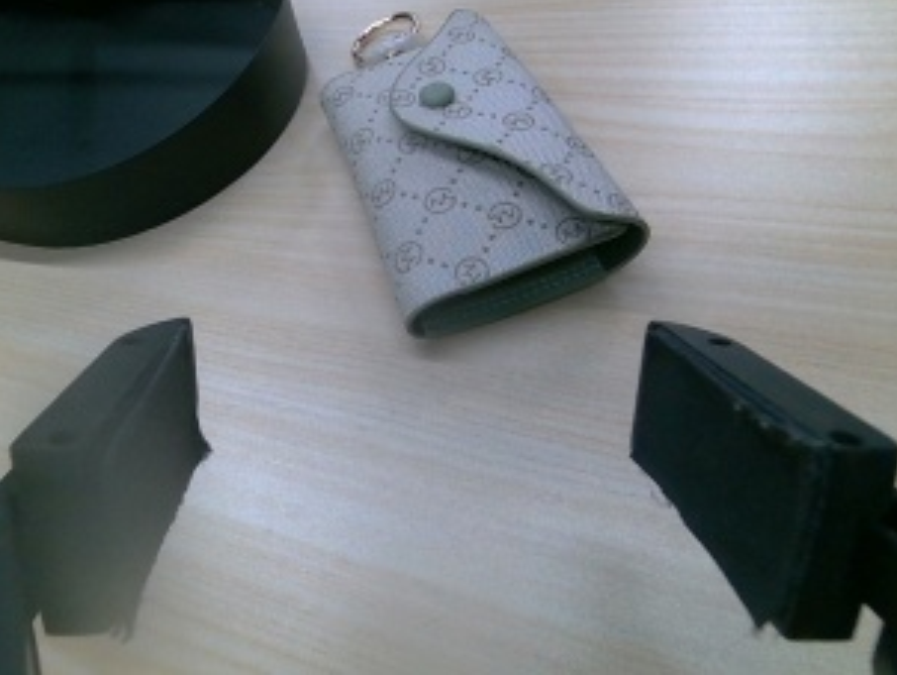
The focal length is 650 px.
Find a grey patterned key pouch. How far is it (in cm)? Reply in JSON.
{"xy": [509, 224], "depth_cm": 16.6}
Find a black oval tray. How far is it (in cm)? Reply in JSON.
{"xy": [28, 102], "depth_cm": 28.7}
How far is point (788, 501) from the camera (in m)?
0.067
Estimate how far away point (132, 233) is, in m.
0.224
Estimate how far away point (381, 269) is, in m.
0.193
